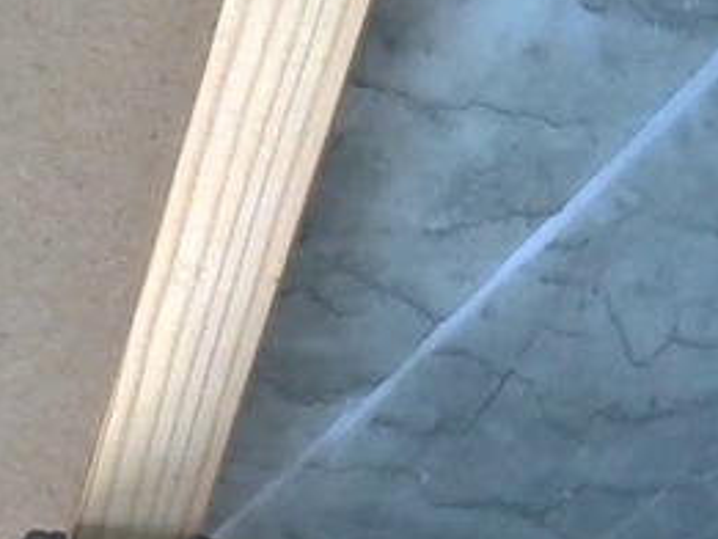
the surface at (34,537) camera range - 5 in
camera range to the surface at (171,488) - 6 in
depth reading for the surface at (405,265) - 6 in
